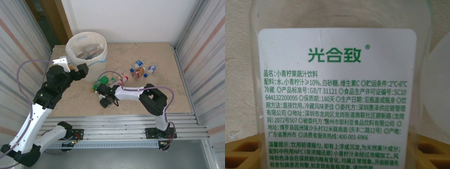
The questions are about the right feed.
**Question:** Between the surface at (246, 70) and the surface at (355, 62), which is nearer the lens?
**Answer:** surface at (355, 62)

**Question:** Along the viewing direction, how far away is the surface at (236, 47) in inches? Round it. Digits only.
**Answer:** 3

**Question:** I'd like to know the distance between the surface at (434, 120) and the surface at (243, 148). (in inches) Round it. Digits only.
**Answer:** 4

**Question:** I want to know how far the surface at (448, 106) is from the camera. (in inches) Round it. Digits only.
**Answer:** 4

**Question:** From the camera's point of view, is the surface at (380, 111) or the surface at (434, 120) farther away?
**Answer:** surface at (434, 120)

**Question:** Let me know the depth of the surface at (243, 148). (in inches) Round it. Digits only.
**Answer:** 3

